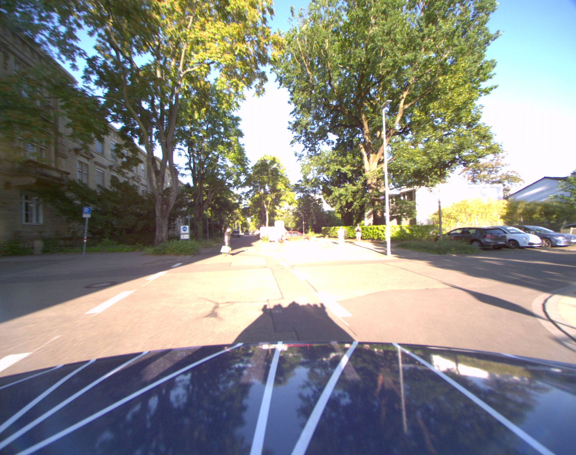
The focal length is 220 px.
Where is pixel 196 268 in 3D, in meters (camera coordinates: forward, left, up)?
(10.22, 4.28, -1.93)

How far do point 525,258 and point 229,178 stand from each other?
936 inches

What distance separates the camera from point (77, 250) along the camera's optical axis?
54.4 ft

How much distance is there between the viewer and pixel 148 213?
21697mm

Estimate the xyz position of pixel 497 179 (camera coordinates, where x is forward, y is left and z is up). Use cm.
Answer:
(4733, -4263, 980)

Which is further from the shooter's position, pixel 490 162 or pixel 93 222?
pixel 490 162

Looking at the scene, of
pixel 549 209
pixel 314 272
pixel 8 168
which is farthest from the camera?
pixel 549 209

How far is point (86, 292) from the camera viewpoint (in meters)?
6.31

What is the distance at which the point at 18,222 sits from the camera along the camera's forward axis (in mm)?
16068

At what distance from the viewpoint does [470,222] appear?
21.2m

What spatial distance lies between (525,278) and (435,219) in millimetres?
16270

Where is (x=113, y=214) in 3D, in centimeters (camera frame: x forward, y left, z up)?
(1838, 1483, 106)

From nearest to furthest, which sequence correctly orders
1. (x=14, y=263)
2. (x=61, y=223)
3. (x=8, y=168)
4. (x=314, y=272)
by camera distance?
(x=314, y=272)
(x=14, y=263)
(x=8, y=168)
(x=61, y=223)

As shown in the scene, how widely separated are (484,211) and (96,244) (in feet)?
109

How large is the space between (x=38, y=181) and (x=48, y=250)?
19.3 ft

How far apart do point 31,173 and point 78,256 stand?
7423mm

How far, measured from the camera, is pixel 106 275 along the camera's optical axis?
30.5 ft

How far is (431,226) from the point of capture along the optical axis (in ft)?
66.7

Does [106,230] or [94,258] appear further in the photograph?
[106,230]

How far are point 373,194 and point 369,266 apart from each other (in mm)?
14284

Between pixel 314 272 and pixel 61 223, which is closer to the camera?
pixel 314 272

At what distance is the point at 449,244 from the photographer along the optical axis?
1398 centimetres

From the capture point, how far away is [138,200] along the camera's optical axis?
17.4 metres
